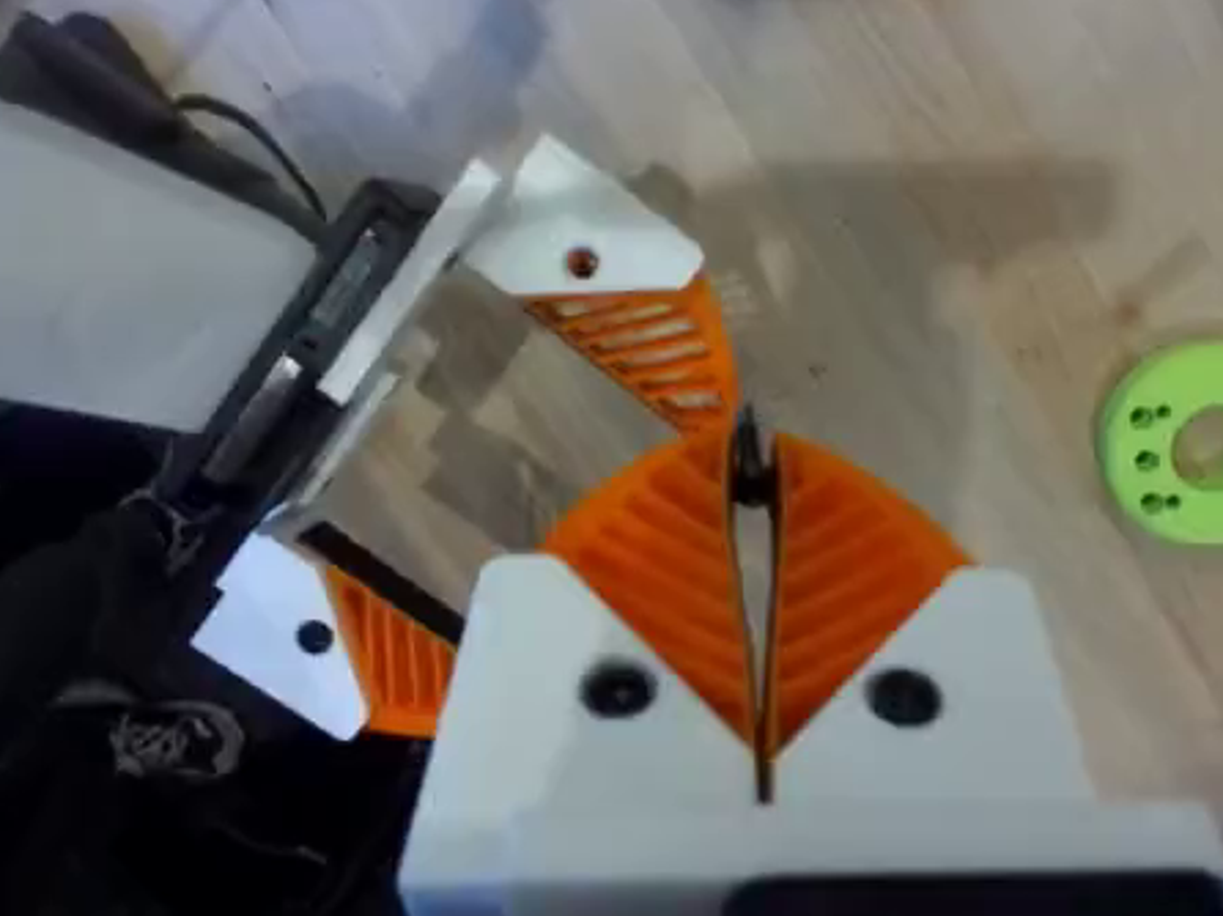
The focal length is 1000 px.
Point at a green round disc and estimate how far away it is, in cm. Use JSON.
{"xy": [1218, 500], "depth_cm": 42.5}
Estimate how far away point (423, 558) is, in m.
0.473
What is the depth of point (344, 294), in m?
0.250
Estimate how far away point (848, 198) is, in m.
0.422
